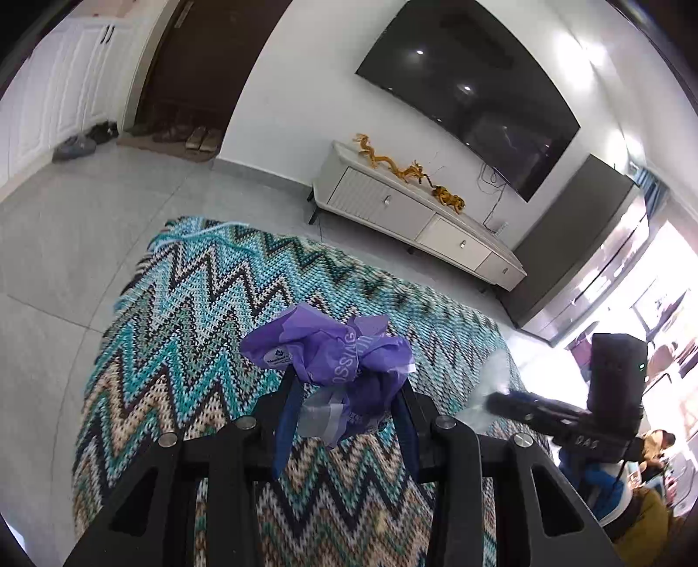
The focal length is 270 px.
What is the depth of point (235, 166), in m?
1.305
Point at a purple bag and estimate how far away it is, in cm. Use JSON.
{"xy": [360, 367], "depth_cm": 10.4}
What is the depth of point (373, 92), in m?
1.069
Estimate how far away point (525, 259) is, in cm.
194.9
